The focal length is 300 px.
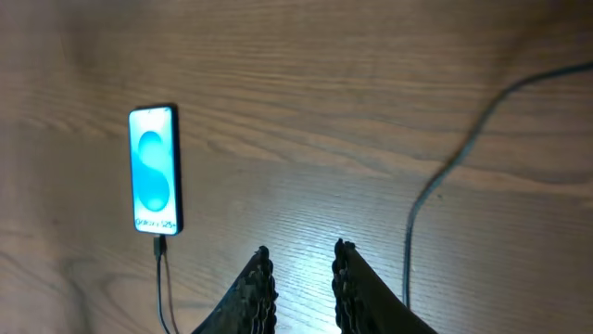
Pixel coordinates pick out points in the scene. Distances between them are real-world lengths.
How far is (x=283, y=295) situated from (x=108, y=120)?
1.074 ft

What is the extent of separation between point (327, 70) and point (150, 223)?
0.936 ft

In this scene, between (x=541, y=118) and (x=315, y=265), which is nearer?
(x=541, y=118)

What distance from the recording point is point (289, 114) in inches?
12.31

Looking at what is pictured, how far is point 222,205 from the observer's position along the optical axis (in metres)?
0.348

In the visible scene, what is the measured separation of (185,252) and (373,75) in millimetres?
298

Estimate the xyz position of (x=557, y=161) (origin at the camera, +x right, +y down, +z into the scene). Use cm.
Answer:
(20.6, -0.3, 23.3)

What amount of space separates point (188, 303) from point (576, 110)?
43.5cm

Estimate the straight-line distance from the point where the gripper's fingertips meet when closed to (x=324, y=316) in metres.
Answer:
0.250

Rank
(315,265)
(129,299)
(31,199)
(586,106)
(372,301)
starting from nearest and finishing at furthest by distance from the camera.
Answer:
(372,301) → (586,106) → (315,265) → (129,299) → (31,199)

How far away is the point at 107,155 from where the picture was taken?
413mm

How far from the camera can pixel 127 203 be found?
0.405 m

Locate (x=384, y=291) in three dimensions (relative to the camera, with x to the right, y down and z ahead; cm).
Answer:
(2.0, 2.7, 6.5)

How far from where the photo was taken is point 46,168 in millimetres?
464

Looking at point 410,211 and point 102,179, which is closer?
point 410,211

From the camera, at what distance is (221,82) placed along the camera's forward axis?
1.116 feet

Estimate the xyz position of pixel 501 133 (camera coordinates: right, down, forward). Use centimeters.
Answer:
(17.1, -2.7, 24.6)

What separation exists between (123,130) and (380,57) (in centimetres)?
33.5

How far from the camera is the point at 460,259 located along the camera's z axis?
0.261 metres

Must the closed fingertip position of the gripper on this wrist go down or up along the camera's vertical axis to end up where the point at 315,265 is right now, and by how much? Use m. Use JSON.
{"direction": "down", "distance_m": 0.069}

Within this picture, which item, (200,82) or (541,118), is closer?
(541,118)

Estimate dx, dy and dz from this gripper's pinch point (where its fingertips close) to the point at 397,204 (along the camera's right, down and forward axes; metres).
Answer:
(0.097, 0.001, 0.184)

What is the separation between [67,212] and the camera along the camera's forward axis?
1.484 ft

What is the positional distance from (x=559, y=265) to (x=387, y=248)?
13.0 centimetres

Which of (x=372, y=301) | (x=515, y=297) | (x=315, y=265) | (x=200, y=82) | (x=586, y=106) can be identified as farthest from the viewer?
(x=200, y=82)

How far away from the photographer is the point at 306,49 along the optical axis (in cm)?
30.3

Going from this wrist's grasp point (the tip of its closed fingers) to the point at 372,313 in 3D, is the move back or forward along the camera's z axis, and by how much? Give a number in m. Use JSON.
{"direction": "back", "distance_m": 0.037}
